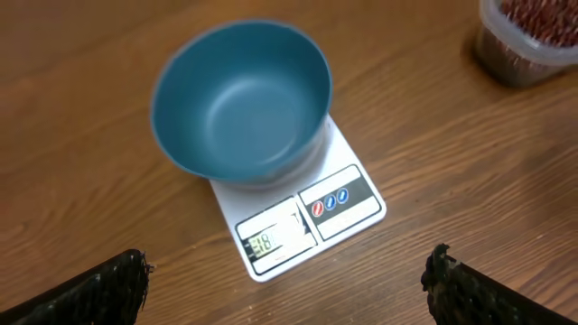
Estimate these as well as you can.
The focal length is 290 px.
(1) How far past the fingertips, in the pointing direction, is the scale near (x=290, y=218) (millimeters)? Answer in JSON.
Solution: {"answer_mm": 171}
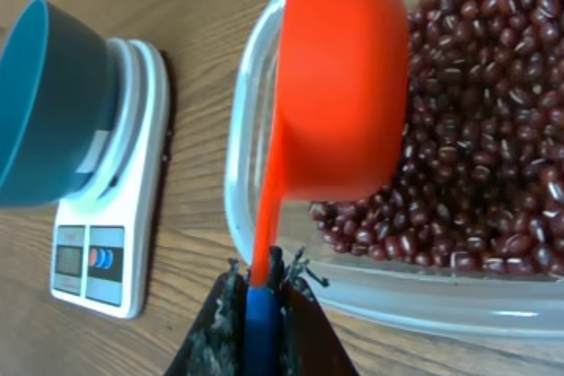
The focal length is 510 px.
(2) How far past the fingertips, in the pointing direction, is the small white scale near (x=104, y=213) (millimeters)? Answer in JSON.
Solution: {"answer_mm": 252}
